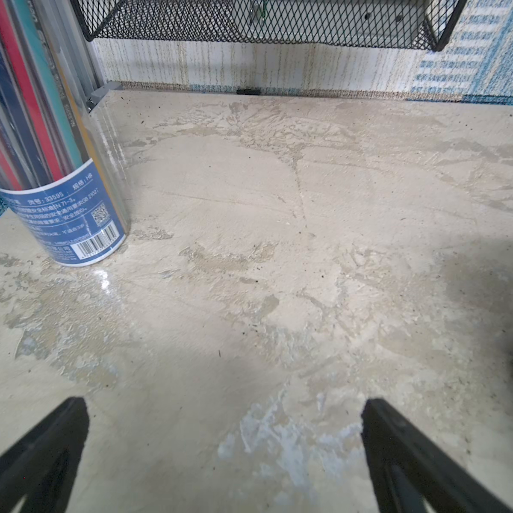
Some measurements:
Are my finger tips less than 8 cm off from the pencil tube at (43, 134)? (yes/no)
no

